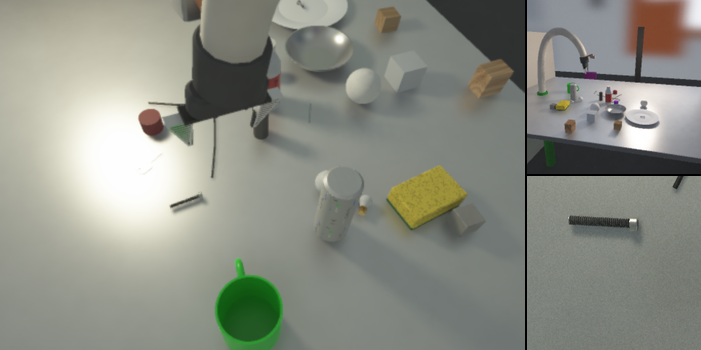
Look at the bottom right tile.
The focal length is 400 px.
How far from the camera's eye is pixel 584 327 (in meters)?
0.34

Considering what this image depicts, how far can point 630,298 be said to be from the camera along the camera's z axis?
335mm

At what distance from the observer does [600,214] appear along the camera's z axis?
0.33 m

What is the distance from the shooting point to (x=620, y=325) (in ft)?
1.11

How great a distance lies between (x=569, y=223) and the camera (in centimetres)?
33.0

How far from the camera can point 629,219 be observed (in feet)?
1.05

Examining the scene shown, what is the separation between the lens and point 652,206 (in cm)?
32.6

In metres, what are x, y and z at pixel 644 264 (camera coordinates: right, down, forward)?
(0.025, 0.002, 0.331)

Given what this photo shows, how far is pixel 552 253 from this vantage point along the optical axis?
0.34 metres

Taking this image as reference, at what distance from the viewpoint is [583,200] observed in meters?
0.34
